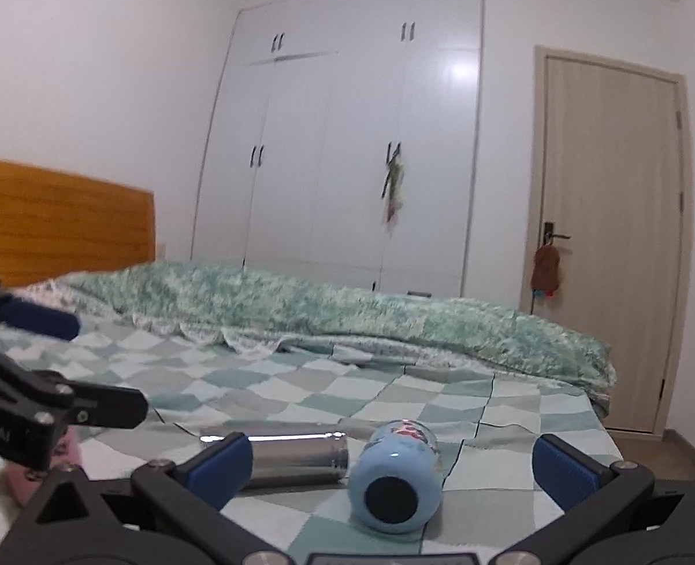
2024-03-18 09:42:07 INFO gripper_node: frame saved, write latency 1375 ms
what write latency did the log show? 1375 ms
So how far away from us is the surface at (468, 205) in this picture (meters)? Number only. 2.16
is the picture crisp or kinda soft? it's a bit soft and grainy, without much fine detail.
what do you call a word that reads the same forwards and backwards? a palindrome
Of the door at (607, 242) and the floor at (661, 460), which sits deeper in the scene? door
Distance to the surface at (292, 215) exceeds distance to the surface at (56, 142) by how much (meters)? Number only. 0.83
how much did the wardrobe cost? there's no way to tell its price from the photo.
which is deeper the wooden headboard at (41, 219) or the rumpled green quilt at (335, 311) wooden headboard
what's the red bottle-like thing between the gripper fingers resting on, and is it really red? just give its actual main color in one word blue
